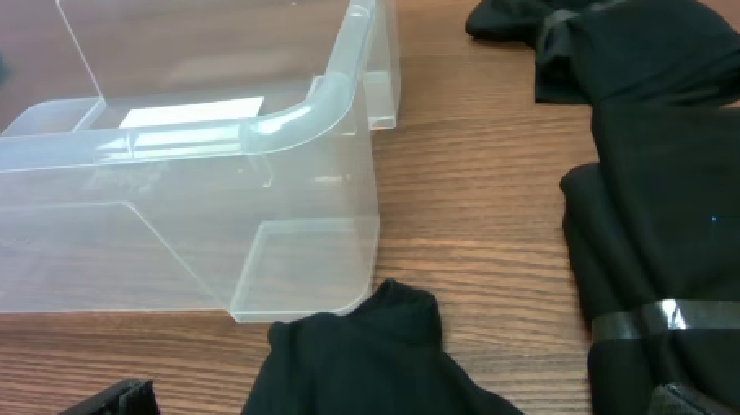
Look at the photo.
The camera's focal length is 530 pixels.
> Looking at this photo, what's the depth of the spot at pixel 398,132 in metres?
0.397 m.
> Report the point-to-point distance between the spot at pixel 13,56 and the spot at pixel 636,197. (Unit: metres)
It comes to 0.521 m.
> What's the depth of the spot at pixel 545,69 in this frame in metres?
Somewhere near 0.389 m.
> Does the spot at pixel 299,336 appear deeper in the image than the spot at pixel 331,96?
Yes.
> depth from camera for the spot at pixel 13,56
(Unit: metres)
Estimated at 0.487 m.
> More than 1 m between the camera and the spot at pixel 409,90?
No.
